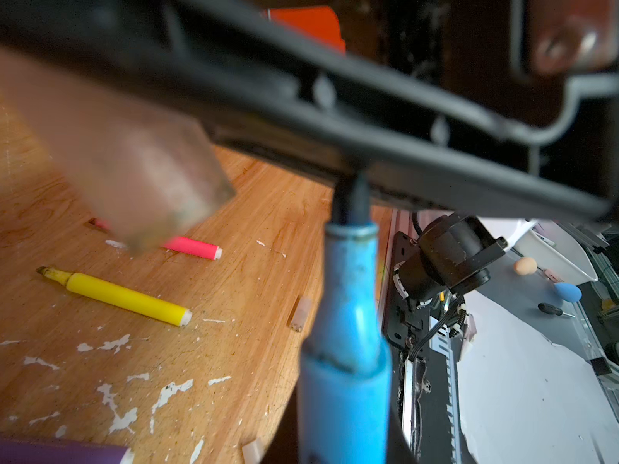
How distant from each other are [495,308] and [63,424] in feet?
1.89

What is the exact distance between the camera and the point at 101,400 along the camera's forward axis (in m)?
0.21

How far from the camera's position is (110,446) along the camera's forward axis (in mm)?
199

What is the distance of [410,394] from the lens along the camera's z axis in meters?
0.31

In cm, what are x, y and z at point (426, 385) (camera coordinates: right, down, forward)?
(14.7, 17.9, 31.9)

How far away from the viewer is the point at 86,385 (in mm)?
216

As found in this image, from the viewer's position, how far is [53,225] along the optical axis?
0.27 metres

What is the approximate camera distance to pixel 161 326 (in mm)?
254

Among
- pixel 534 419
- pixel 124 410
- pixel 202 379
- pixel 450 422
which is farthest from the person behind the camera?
pixel 534 419

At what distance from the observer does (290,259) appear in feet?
1.14

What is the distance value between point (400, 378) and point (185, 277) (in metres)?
0.27

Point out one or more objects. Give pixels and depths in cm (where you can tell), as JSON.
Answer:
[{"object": "pink-red marker pen", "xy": [192, 246], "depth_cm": 29.4}, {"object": "loose clear cap", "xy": [300, 314]}, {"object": "bare-tipped yellow marker pen", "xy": [124, 296], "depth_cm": 24.6}, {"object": "slim blue marker pen", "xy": [343, 321]}]

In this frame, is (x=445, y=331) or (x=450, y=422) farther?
(x=445, y=331)

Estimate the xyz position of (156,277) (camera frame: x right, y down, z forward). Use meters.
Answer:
(-0.150, 0.041, 0.276)

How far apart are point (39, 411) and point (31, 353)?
4.0 cm

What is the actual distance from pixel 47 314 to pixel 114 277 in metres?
0.05

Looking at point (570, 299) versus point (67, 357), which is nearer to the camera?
point (67, 357)

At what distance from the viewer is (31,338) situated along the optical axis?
0.22m
